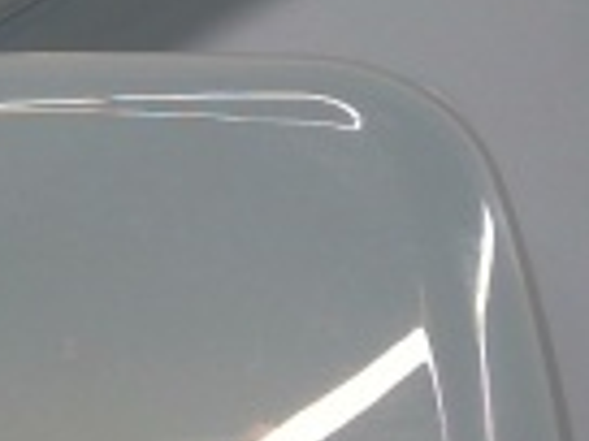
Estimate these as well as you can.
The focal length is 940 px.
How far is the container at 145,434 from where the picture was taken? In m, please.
Around 0.181 metres.
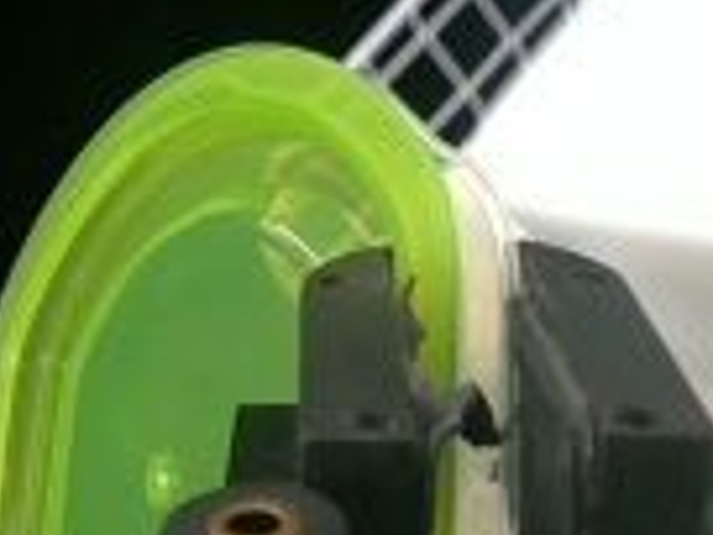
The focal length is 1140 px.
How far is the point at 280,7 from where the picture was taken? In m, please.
Around 1.237 metres.
